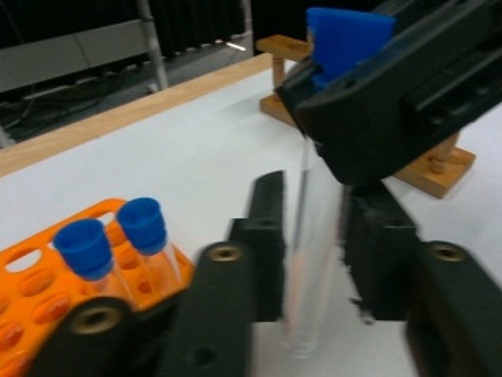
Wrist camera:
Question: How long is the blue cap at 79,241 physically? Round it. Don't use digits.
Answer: One inch.

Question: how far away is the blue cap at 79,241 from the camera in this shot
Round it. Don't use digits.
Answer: Five inches.

